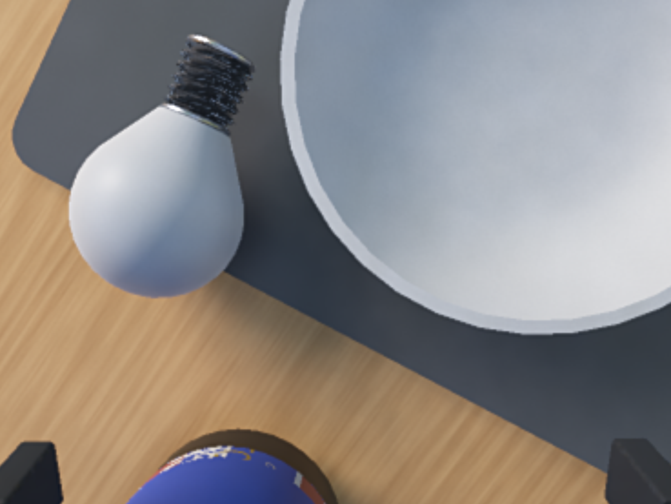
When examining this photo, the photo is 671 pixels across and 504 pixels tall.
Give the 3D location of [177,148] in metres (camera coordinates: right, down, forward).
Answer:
(-0.033, -0.021, 0.130)

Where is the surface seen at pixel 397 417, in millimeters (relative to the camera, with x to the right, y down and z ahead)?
(16, 44, 163)

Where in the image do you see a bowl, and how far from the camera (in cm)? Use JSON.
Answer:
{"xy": [542, 115], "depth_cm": 15.4}

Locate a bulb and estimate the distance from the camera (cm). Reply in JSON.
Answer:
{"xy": [168, 184], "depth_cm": 12.6}

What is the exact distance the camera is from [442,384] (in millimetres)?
160

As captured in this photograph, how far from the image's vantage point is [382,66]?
15.4 centimetres

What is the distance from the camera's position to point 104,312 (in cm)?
16.6

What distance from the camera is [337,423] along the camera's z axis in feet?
0.538

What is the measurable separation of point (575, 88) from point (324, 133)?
0.063m

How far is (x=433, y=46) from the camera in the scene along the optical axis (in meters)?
0.155

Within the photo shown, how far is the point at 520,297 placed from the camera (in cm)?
14.2

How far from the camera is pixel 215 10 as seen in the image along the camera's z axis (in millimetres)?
162

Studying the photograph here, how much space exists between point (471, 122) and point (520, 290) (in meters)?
0.043

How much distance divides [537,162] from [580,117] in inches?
0.59

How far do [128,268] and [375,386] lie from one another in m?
0.072

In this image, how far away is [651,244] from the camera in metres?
0.144
